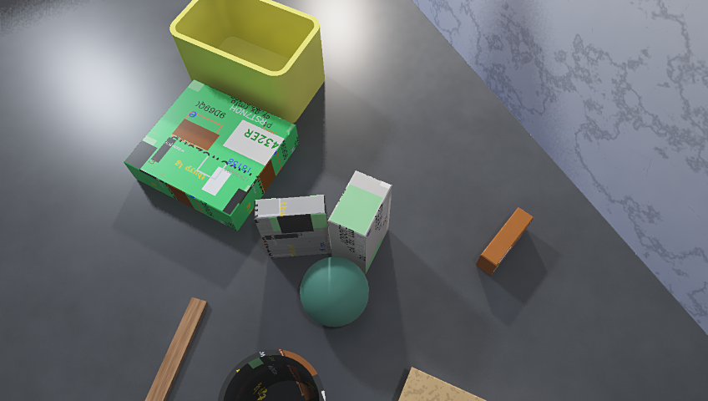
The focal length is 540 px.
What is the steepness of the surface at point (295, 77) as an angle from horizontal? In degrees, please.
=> 90
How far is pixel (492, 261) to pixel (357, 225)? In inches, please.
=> 4.6
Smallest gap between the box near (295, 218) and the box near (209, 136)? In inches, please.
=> 1.2
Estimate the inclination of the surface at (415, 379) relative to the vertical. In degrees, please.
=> 90
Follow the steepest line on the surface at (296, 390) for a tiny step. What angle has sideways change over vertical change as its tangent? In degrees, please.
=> 90
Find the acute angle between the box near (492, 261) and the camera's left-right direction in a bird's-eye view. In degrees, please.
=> 50
